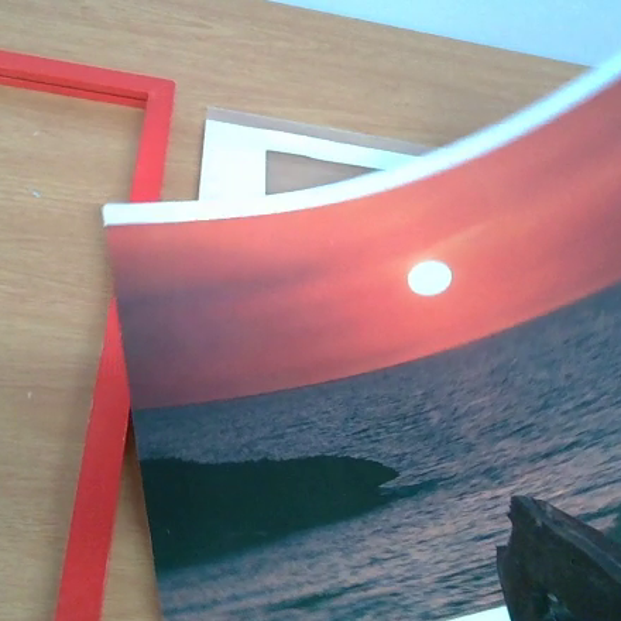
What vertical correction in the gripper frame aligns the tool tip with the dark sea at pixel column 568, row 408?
Go 5.2 in down.
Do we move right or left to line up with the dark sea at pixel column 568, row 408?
Pretty sure it's right.
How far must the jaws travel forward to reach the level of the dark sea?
About 9.5 in along the axis.
